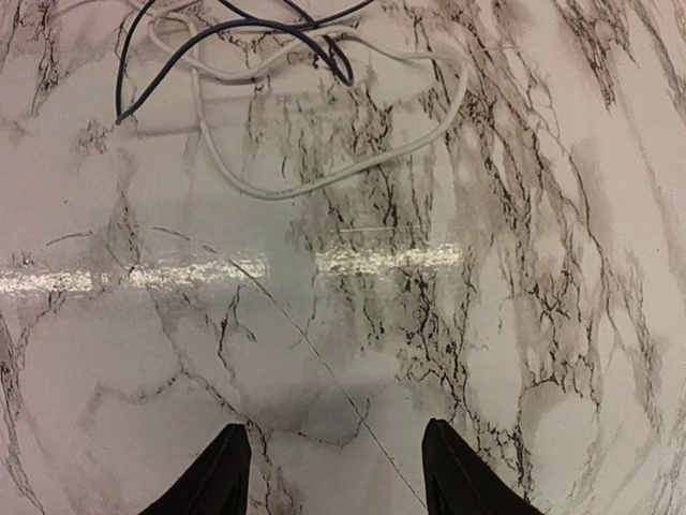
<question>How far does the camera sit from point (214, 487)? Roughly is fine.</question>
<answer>Around 7 centimetres.</answer>
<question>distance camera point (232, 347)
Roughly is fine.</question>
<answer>Around 12 centimetres.</answer>
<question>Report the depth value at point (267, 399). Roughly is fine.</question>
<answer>Around 12 centimetres.</answer>
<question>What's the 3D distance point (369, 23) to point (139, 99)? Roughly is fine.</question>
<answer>Around 9 centimetres.</answer>
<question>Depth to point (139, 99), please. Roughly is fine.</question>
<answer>Around 12 centimetres.</answer>
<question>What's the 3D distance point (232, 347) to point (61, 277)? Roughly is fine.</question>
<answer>Around 7 centimetres.</answer>
